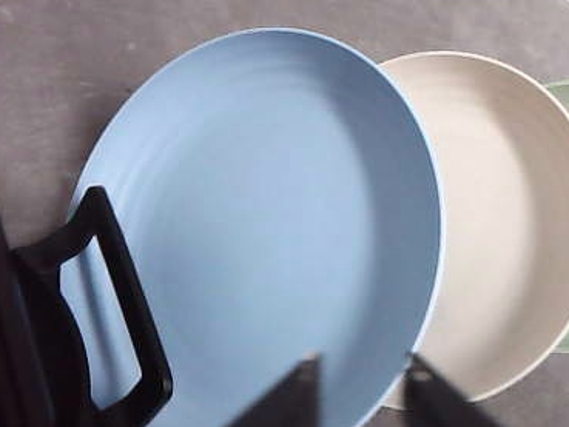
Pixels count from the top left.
what depth is the surface at column 71, row 28 at
50.9 centimeters
Does the surface at column 301, row 104 fall at a range of less than 69 centimeters from the camera? Reply YES or NO.
YES
The surface at column 267, row 256 and the surface at column 467, row 216: distance?
12.1 centimeters
If you measured straight from the surface at column 293, row 11 to the surface at column 515, row 364 with a ruler, what would you get?
42.9 centimeters
